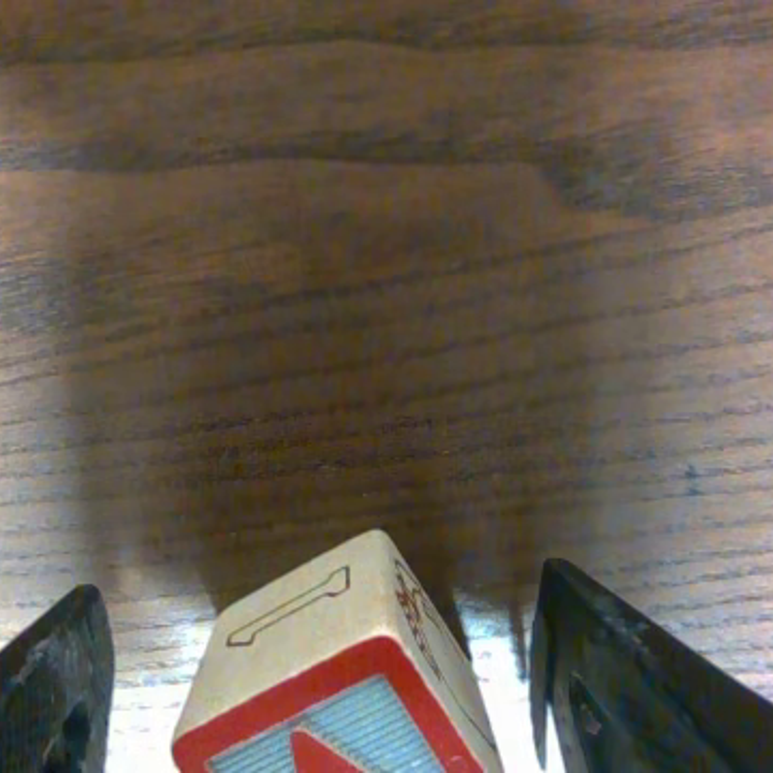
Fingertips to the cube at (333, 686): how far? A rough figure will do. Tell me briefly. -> roughly 20mm
